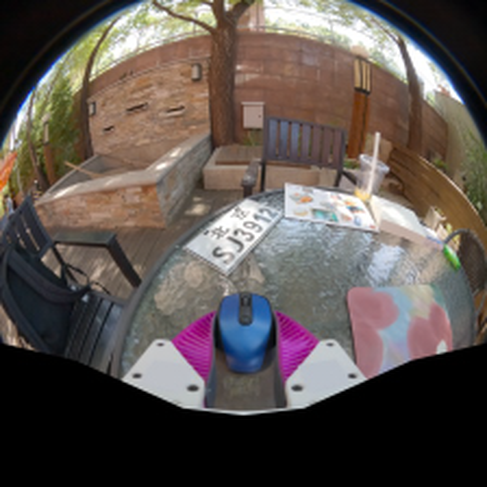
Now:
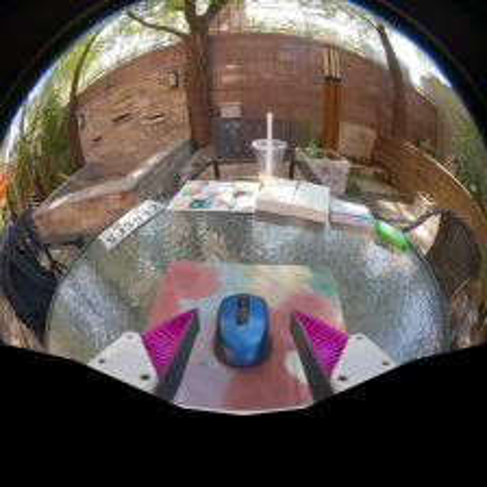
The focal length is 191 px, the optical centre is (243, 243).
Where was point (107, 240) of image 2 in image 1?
[213, 254]
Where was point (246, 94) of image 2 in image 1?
[270, 95]
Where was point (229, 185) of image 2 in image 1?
[335, 197]
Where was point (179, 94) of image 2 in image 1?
[201, 88]
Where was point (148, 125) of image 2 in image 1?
[165, 117]
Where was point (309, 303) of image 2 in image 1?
[437, 311]
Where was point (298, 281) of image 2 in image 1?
[430, 297]
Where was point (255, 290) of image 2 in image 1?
[416, 308]
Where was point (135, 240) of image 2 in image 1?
[271, 258]
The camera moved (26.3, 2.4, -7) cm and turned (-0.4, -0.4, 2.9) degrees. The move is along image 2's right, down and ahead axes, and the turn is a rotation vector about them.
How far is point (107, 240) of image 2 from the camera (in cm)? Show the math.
Same point in image 1: (213, 254)
Lens distortion: too large to triangulate
Depth ≈ 34.6 cm
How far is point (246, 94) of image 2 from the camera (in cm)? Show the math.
Same point in image 1: (270, 95)
Lens distortion: too large to triangulate
Depth ≈ 235.8 cm
